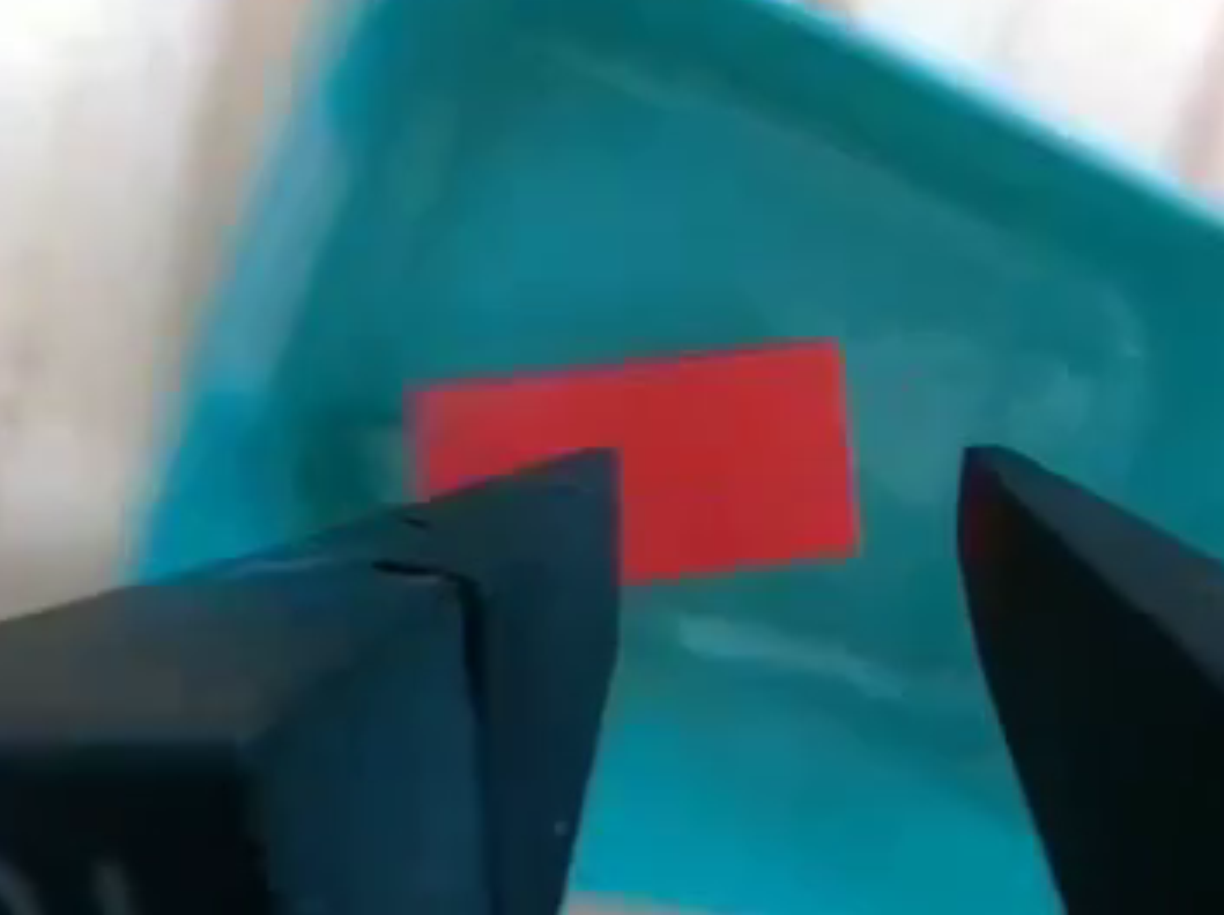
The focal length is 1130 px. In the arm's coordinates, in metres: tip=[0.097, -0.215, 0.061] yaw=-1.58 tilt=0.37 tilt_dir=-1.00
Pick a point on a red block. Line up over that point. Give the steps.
Red block: pixel (722, 428)
Spot straight below the gripper: (648, 387)
Gap right in the picture ~ 0.011 m
Gap up in the picture ~ -0.007 m
Picture right, in the arm's axes = (cos(yaw), sin(yaw)) = (cos(-1.58), sin(-1.58)) = (-0.009, -1.000)
Picture up, in the arm's axes = (-sin(yaw), cos(yaw)) = (1.000, -0.009)
Move = gap right * picture right + gap up * picture up = 0.011 * (-0.009, -1.000) + (-0.007) * (1.000, -0.009) = (-0.007, -0.011) m
Target = tip + move = (0.097, -0.215) + (-0.007, -0.011) = (0.090, -0.226) m
Distance to move = sqrt((-0.007)**2 + (-0.011)**2) = 0.013 m
Lined up to begin with (within 0.02 m)? 0.013 < 0.02, so yes
